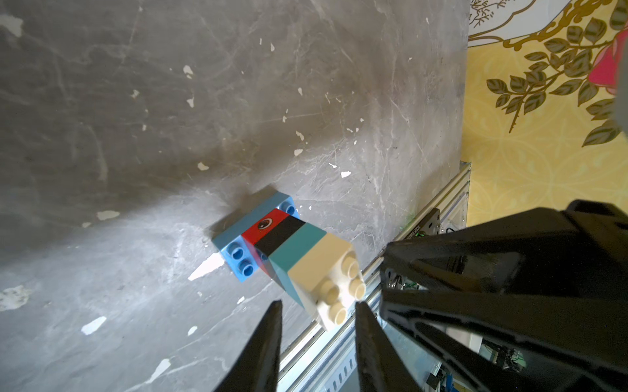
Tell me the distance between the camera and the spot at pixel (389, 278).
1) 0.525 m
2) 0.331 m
2
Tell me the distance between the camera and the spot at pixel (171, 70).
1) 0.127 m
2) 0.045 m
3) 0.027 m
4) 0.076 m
1
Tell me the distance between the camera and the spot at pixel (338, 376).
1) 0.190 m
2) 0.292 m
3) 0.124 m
2
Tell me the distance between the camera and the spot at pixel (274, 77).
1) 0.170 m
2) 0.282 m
1
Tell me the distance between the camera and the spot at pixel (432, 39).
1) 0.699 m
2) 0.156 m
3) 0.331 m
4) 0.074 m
3
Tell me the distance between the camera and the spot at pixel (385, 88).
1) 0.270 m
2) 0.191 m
1
